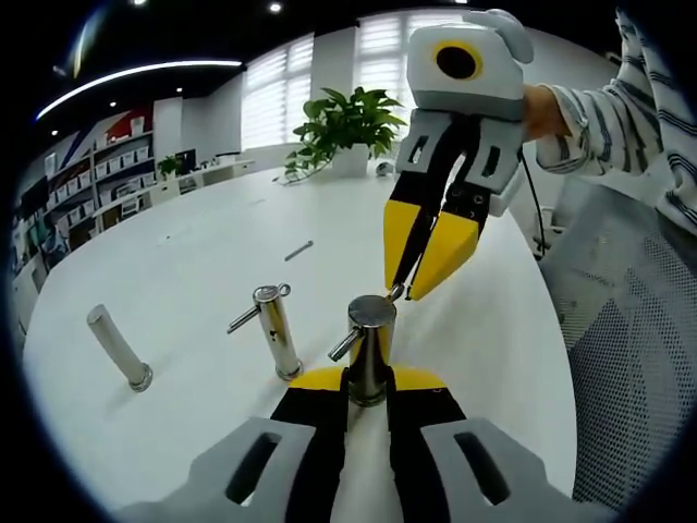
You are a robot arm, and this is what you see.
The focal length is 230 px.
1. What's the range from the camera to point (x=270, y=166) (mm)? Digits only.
3206
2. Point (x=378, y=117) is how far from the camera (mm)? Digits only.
686
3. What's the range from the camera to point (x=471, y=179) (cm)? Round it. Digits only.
11
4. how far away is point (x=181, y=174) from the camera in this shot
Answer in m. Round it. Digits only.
2.34
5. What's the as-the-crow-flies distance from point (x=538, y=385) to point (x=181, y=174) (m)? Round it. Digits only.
3.78
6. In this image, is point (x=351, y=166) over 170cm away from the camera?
no
